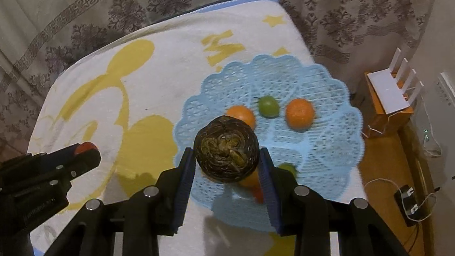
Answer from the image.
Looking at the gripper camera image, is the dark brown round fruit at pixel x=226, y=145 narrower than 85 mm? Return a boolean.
true

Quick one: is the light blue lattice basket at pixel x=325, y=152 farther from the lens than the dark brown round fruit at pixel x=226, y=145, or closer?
farther

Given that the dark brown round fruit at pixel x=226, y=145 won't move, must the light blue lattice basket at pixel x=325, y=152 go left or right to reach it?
left

